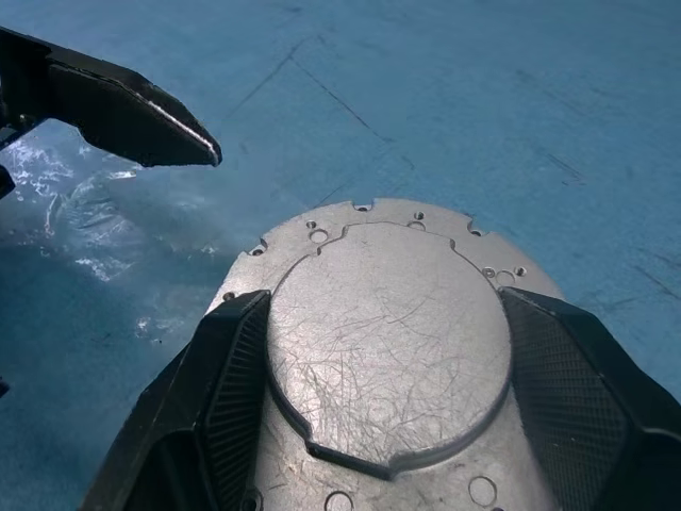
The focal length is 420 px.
> What distance is the spot at (376, 476) from the camera at?
A: 16.3 cm
B: 7.8 cm
B
> Quick one: the spot at (550, 408) or the spot at (421, 157), which is farther out from the camera?
A: the spot at (421, 157)
B: the spot at (550, 408)
A
> What's the depth to the lid seen at (387, 341)?
A: 18.6 cm
B: 36.9 cm
C: 9.4 cm
D: 4.7 cm
C
> Depth estimate for the spot at (541, 78), please.
A: 22.2 cm
B: 13.8 cm
A
> What's the 3D distance the spot at (197, 392) to the spot at (421, 157)?
A: 7.8 cm
B: 15.6 cm
B
> Distance of the lid seen at (387, 341) relative to the spot at (541, 78)?
A: 9.4 cm
B: 19.7 cm
B
> Estimate how far from the lens the spot at (197, 392) is.
A: 13.8 cm
B: 6.5 cm
C: 9.5 cm
D: 4.5 cm
B
